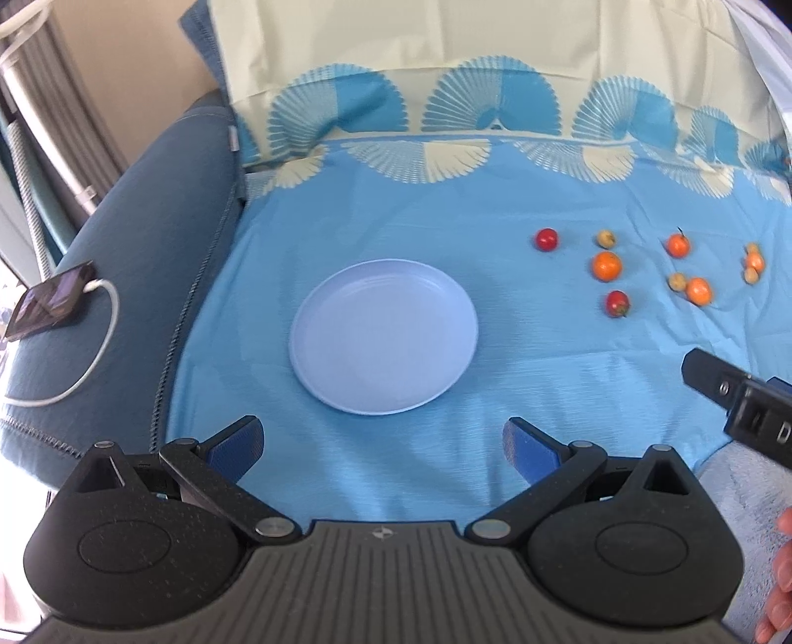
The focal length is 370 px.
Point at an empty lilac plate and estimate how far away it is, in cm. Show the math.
Position in the image: (384, 337)
Edge pixels: (289, 337), (477, 337)
Span in pixels = 477 - 289 = 188 px
Real span ≈ 19.8 cm
Distance from the camera = focal length × real span / span in pixels = 370 × 19.8 / 188 = 39.0 cm
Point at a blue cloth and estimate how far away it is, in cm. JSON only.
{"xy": [446, 208], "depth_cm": 50.9}
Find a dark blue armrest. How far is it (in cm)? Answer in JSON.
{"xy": [124, 238], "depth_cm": 35.1}
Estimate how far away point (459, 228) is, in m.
0.485
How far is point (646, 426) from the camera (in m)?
0.295
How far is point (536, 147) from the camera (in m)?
0.562
